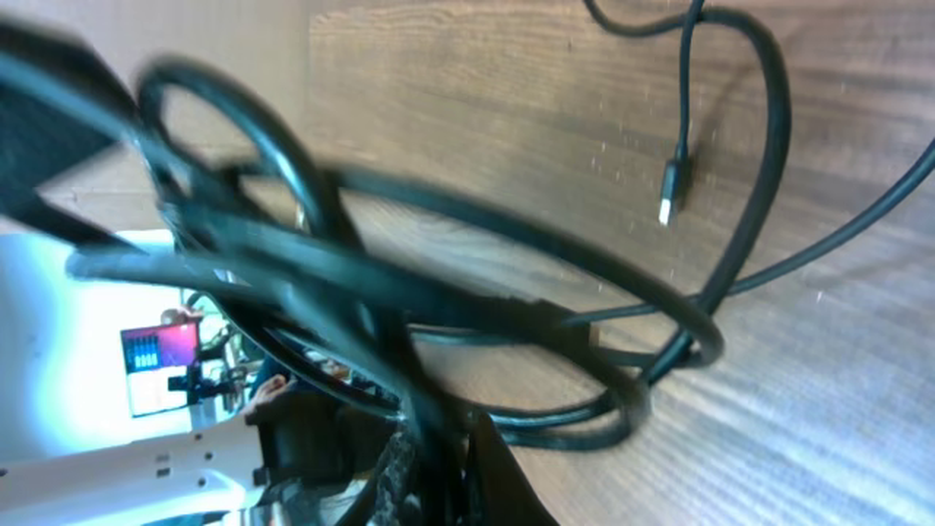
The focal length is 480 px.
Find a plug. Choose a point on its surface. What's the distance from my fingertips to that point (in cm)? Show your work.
Where the fingertips would meet: pixel (462, 434), depth ≈ 9.5 cm
Plug: pixel (677, 176), depth ≈ 22.3 cm
Forward = object depth − fingertip depth = 22.3 − 9.5 = 12.8 cm
Right of the fingertips ≈ 10.1 cm
Down from the fingertips ≈ -7.5 cm
Total distance = √(forward² + right² + down²) = √(12.8² + 10.1² + (-7.5)²) = 17.9 cm
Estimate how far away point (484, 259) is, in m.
0.378
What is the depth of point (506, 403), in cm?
36.5
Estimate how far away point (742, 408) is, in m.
0.208
